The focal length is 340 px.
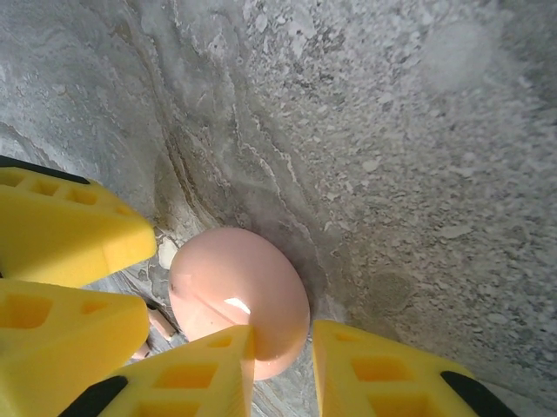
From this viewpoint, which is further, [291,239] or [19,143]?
[19,143]

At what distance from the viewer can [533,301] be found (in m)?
0.07

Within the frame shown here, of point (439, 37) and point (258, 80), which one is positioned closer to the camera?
point (439, 37)

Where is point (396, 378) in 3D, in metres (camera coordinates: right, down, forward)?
(0.024, 0.035, 0.070)

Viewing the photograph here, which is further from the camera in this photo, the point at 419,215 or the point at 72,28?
the point at 72,28

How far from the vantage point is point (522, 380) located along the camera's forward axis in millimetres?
72

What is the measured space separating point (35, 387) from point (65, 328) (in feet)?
0.04

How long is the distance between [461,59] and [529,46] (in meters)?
0.01

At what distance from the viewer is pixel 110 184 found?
16.5cm

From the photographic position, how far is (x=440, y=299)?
0.256 ft

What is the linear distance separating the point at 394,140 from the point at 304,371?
8.3 cm

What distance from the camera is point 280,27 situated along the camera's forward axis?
83mm

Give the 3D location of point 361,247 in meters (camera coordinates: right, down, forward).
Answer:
(0.021, 0.010, 0.087)

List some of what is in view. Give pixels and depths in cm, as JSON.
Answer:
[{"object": "pale pink earbuds", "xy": [161, 324], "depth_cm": 16.4}]

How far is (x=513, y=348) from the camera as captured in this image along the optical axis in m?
0.07

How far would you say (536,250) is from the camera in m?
0.06

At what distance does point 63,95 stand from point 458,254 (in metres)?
0.19

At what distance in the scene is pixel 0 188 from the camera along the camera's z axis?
4.41 inches
